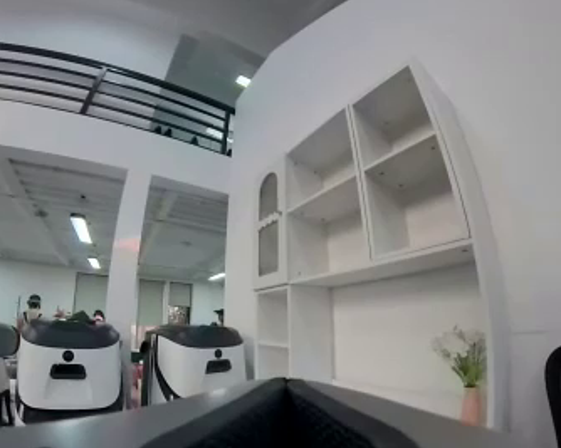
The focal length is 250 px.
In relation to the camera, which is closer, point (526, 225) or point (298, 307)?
point (526, 225)

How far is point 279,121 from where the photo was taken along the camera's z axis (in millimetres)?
1977

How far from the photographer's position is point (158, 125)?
2.72m

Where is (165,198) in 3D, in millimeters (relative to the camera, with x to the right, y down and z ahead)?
(-1353, -317, 2887)

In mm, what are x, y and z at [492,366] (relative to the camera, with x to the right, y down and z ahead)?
(443, 283, 376)

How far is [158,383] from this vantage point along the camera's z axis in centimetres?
120.4

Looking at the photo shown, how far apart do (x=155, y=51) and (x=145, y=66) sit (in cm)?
38.8

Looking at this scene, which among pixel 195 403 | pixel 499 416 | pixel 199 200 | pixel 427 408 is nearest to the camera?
pixel 195 403

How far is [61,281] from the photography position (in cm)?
496.0

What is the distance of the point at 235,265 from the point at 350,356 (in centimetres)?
133.7

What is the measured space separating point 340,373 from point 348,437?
3.634 ft

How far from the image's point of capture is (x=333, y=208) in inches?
42.95

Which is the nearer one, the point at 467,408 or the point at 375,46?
the point at 467,408

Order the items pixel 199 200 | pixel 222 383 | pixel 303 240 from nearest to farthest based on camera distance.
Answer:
pixel 303 240
pixel 222 383
pixel 199 200

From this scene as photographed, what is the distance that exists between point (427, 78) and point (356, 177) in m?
0.41

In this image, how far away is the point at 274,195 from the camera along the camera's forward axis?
1.24m

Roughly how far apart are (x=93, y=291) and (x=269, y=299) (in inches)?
240.48

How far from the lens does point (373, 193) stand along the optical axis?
31.64 inches

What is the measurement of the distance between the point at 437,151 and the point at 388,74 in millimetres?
335

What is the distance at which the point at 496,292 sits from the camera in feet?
1.61

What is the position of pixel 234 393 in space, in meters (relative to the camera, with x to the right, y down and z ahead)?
(-0.019, 0.066, 0.085)

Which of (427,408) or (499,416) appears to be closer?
(499,416)

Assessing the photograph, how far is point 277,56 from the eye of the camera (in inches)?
94.30
